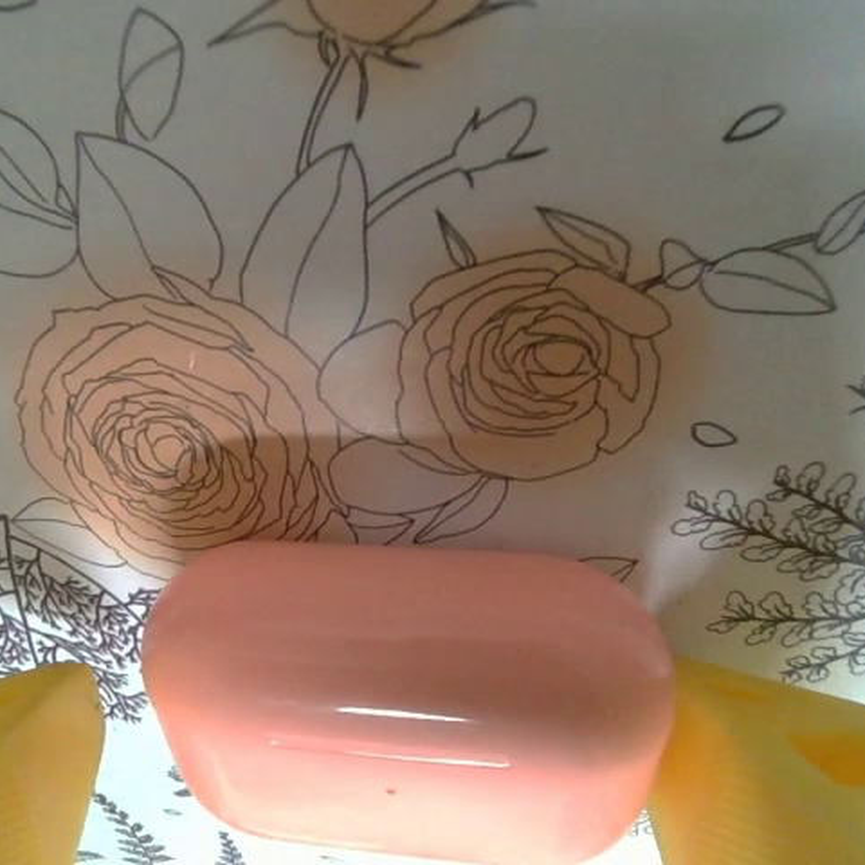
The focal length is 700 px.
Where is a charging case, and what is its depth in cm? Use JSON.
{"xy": [408, 694], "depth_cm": 7.0}
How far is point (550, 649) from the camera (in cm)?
7.0
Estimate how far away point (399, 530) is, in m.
0.085
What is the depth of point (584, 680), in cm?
7.0
